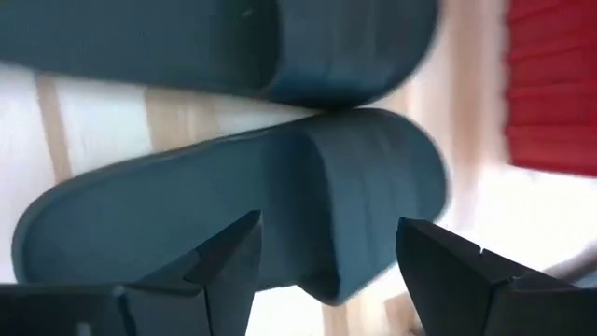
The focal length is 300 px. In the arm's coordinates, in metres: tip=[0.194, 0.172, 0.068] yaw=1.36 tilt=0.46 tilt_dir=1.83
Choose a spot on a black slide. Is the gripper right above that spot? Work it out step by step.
Black slide: at (339, 172)
Where the gripper would land: (276, 188)
Gap right in the image ~ 0.022 m
Gap up in the image ~ 0.012 m
Image right, in the arm's axes = (cos(yaw), sin(yaw)) = (cos(1.36), sin(1.36)) = (0.209, 0.978)
Image up, in the arm's axes = (-sin(yaw), cos(yaw)) = (-0.978, 0.209)
Move = gap right * image right + gap up * image up = 0.022 * (0.209, 0.978) + 0.012 * (-0.978, 0.209) = (-0.007, 0.024) m
Goal = tip + move = (0.194, 0.172) + (-0.007, 0.024) = (0.187, 0.196) m
Distance to move = sqrt((-0.007)**2 + 0.024**2) = 0.025 m
Lined up (within 0.02 m)? 0.025 >= 0.02, so no
